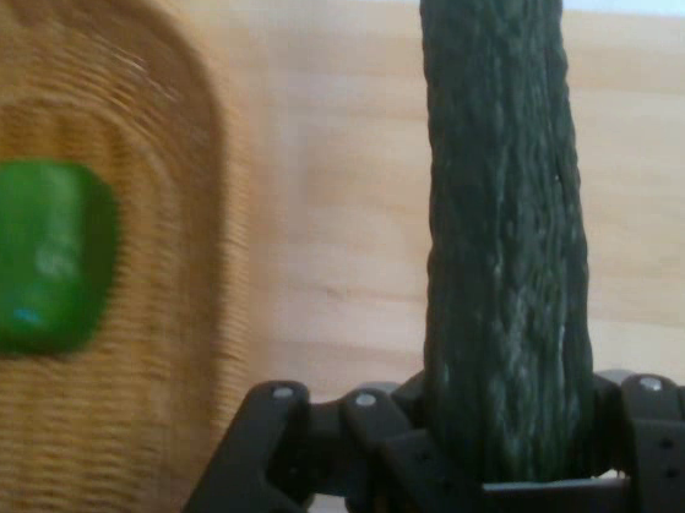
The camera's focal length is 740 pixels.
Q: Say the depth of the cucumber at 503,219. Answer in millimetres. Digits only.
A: 145
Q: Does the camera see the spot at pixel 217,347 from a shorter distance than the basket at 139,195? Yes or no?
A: Yes
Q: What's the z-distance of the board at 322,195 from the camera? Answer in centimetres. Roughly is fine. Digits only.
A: 36
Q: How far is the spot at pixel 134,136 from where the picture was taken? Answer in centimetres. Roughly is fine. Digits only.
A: 37
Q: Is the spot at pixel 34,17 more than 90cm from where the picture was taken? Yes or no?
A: No
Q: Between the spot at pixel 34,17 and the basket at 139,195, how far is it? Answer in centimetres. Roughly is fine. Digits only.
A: 11
